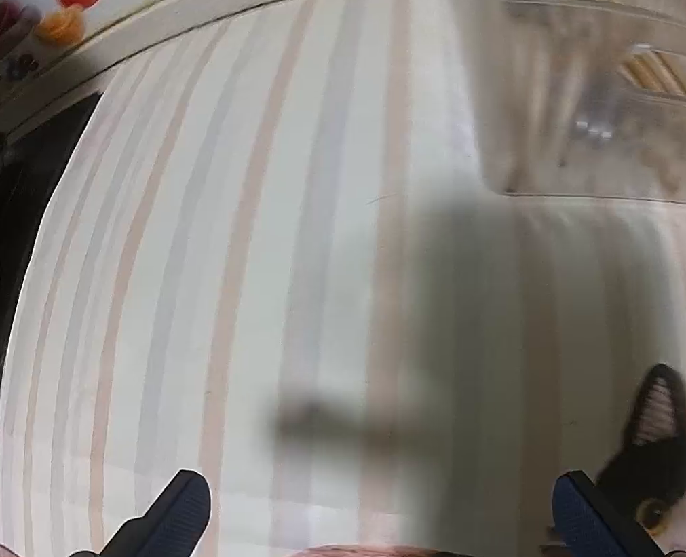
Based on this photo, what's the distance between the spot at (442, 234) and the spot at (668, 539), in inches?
6.7

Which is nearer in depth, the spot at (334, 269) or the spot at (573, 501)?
spot at (573, 501)

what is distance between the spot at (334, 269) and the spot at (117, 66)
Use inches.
15.4

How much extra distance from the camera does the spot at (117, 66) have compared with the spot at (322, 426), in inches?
8.2

